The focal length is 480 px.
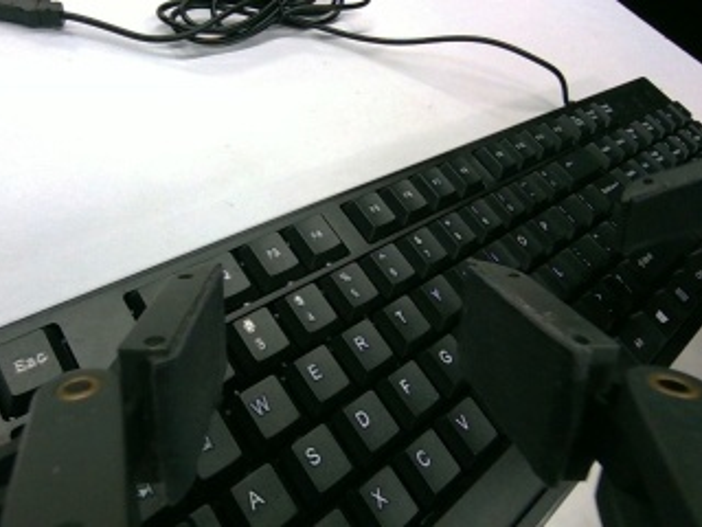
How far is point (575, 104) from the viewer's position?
302 millimetres

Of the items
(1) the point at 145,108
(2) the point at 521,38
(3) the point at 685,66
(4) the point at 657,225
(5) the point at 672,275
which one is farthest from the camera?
(3) the point at 685,66

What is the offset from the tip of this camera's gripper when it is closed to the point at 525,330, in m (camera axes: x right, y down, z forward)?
(0.030, 0.003, -0.032)

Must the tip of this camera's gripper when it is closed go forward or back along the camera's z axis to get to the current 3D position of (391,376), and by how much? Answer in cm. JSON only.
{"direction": "forward", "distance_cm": 3.5}

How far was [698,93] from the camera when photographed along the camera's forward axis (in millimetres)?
432

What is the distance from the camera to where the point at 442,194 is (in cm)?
20.2

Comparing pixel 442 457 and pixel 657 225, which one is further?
pixel 657 225

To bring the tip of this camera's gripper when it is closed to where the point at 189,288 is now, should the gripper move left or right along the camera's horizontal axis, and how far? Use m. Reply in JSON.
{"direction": "left", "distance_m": 0.029}

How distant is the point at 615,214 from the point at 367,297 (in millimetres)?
155

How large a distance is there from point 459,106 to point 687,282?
0.485ft

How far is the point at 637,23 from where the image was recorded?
0.48 m

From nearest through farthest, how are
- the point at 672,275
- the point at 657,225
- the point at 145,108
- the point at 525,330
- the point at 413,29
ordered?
the point at 525,330 < the point at 657,225 < the point at 145,108 < the point at 672,275 < the point at 413,29

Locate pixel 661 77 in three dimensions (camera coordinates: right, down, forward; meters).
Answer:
(0.258, -0.155, 0.422)

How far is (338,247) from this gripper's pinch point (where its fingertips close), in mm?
56

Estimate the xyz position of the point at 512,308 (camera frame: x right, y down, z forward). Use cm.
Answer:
(2.8, 0.8, 8.5)

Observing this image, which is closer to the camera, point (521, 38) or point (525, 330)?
point (525, 330)

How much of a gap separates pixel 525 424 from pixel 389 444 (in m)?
0.06

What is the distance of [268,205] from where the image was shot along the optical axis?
0.20 metres

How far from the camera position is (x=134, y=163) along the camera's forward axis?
183 millimetres

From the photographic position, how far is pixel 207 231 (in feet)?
0.58

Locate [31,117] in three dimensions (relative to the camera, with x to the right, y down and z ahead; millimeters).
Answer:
(-126, -58, 176)

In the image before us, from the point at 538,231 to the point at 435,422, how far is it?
0.350ft

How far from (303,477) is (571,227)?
0.17m

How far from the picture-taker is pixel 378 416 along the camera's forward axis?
5.53 inches

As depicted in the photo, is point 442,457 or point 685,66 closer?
point 442,457

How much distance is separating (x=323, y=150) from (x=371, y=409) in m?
0.13

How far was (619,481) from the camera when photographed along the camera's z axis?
0.07 metres
